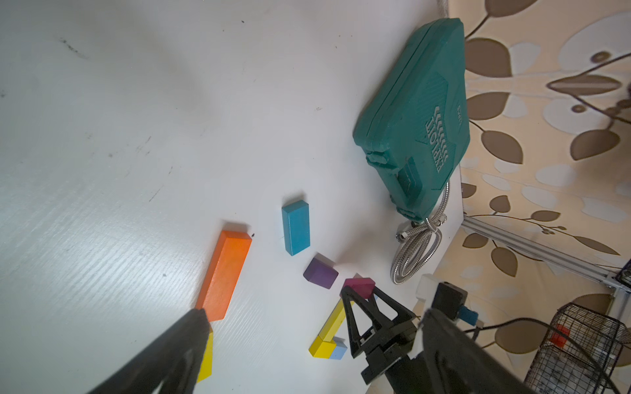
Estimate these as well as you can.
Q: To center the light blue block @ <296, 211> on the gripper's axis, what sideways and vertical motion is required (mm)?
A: 20 millimetres left and 41 millimetres down
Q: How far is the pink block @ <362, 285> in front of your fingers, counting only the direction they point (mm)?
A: 197 millimetres
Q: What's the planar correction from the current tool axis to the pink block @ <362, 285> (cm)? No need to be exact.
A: 8 centimetres right and 20 centimetres down
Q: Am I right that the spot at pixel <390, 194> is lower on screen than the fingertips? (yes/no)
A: no
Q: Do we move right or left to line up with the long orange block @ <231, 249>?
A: left
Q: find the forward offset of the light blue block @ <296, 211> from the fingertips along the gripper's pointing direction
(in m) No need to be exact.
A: 0.16 metres
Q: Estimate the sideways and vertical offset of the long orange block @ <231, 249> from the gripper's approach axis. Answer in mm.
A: 81 millimetres left and 52 millimetres down
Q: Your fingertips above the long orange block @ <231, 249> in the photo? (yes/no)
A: no
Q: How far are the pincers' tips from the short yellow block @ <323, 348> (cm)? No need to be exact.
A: 37 centimetres
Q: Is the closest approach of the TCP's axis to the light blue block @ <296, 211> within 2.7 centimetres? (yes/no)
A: no
